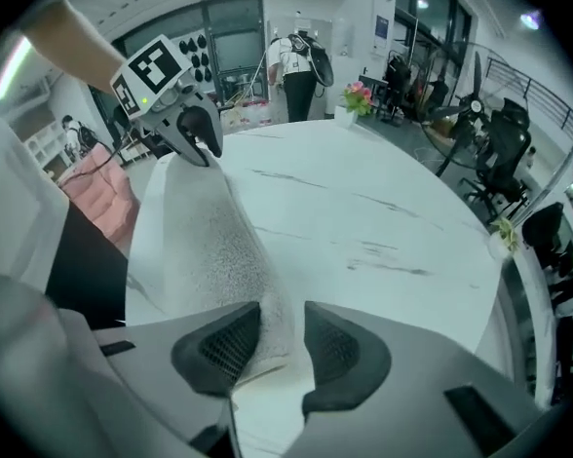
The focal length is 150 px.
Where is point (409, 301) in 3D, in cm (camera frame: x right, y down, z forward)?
(14.5, 8.5, 13.3)

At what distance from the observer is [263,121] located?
2096 millimetres

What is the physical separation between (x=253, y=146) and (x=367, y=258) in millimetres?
341

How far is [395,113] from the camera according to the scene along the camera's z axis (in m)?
2.234

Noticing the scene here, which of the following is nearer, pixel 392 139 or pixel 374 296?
pixel 374 296

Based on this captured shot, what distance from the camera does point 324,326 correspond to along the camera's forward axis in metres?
0.084

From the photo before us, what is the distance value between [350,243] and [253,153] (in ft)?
0.912

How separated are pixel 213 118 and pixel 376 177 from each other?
32.1 centimetres

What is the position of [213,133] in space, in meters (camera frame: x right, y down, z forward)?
(-0.122, -0.160, 0.208)

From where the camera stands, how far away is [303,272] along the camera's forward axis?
155 mm

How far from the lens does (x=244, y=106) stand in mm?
1887

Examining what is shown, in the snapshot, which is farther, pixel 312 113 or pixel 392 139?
pixel 312 113

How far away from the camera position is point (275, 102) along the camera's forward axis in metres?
1.876

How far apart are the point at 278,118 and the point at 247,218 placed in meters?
2.622

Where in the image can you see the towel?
[209,236]

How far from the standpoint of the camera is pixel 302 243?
0.578 feet

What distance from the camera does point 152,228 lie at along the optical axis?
18.7cm

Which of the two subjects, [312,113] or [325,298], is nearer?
[325,298]
